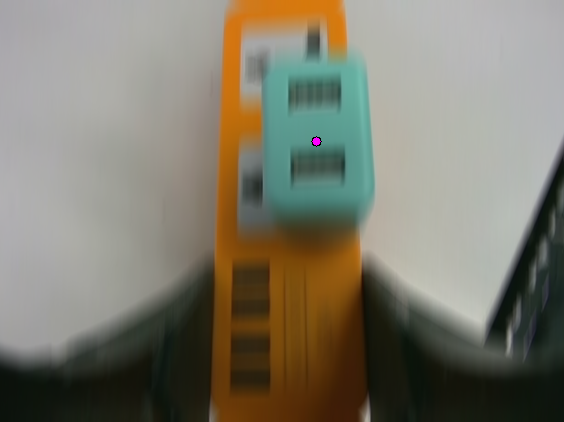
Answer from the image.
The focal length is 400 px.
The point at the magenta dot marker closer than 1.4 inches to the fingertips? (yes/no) no
